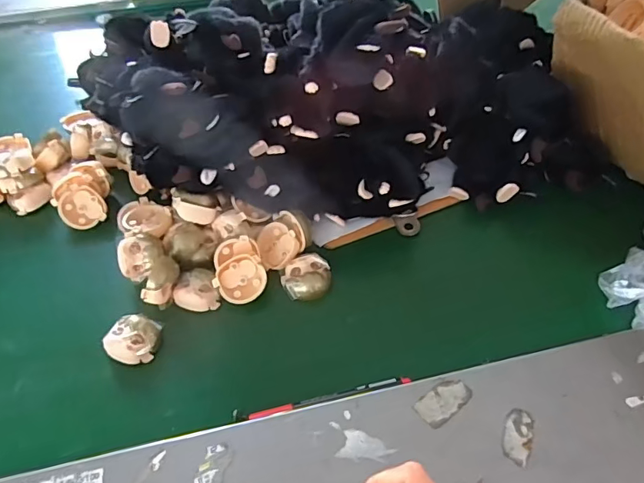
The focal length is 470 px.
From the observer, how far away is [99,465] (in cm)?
36.9

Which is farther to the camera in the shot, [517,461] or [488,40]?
[488,40]

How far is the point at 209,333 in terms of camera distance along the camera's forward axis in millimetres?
474

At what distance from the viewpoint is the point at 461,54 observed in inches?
21.95

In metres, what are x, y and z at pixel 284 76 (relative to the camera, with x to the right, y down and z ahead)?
(-0.038, -0.168, 0.485)

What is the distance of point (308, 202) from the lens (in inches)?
20.64

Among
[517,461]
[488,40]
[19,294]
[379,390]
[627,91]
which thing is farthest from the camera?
[488,40]

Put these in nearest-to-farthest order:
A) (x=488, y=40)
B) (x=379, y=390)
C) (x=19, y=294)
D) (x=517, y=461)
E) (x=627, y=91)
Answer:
(x=517, y=461) → (x=379, y=390) → (x=627, y=91) → (x=19, y=294) → (x=488, y=40)

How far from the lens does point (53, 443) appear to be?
406mm

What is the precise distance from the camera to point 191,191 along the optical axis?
0.51m

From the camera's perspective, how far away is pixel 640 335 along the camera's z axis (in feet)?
1.41

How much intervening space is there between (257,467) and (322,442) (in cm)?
5.3

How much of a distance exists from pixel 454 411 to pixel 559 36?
16.16 inches

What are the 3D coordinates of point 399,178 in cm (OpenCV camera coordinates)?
(8.1, -6.6, 48.8)

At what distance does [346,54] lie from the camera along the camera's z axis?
0.47 m

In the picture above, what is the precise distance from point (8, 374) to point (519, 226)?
557mm

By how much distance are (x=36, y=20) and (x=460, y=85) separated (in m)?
0.75

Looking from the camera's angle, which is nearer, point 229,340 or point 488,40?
point 229,340

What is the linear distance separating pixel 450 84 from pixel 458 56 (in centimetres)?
3.4

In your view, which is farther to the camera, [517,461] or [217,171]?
[217,171]

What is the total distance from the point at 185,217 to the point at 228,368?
164 mm

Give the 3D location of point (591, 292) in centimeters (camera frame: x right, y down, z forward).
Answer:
(30.4, 5.8, 52.7)

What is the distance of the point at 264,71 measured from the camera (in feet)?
1.58
